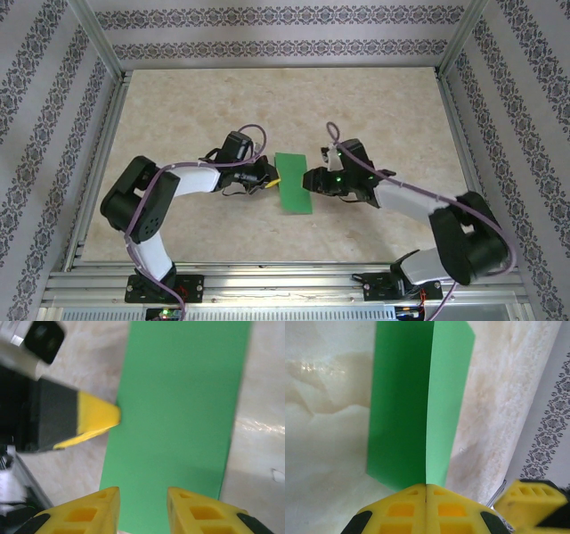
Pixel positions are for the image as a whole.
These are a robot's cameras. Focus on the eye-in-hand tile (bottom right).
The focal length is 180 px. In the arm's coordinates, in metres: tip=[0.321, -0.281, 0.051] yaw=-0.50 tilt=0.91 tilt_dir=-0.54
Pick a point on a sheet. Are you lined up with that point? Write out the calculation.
Sheet: pixel (414, 401)
Where the gripper would land if lowered straight down: (405, 479)
Error right in the image ~ 0.012 m
Error up in the image ~ 0.045 m
Image right, in the arm's axes = (cos(yaw), sin(yaw)) = (cos(-0.50), sin(-0.50)) = (0.878, -0.479)
Image up, in the arm's axes = (-sin(yaw), cos(yaw)) = (0.479, 0.878)
Move = error right * image right + error up * image up = 0.012 * (0.878, -0.479) + 0.045 * (0.479, 0.878) = (0.032, 0.034) m
Target = tip + move = (0.321, -0.281) + (0.032, 0.034) = (0.353, -0.247) m
Length of the move = sqrt(0.032**2 + 0.034**2) = 0.047 m
Lined up (within 0.02 m)? 0.047 >= 0.02, so no
